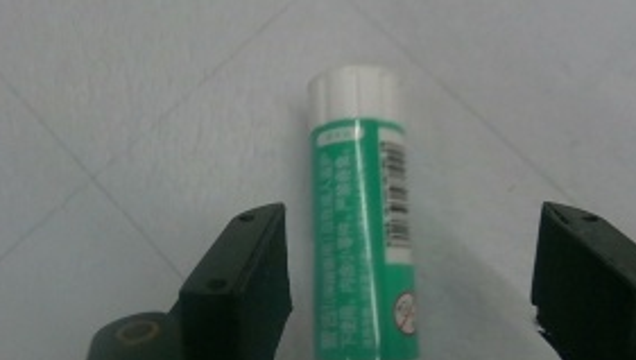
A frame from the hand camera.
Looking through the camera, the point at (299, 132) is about 14.8 centimeters away.
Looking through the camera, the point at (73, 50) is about 16.1 centimeters away.
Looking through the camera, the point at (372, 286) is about 11.1 centimeters away.
